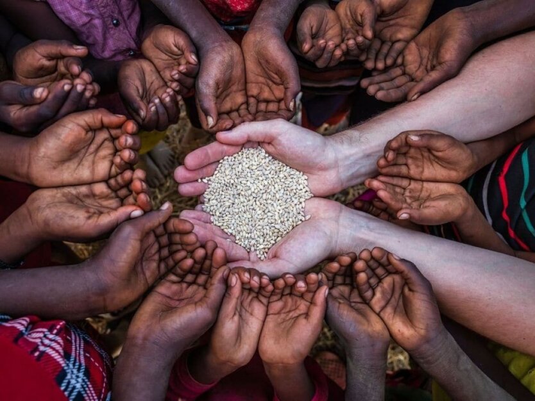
- So how far away from us is the pile of white grain at (255, 198) in this picture? In centimeters, please.
- About 75.3 cm
- How wide should I open the fingers to get around the pile of white grain at (255, 198)? In centimeters, please.
- About 10.5 cm
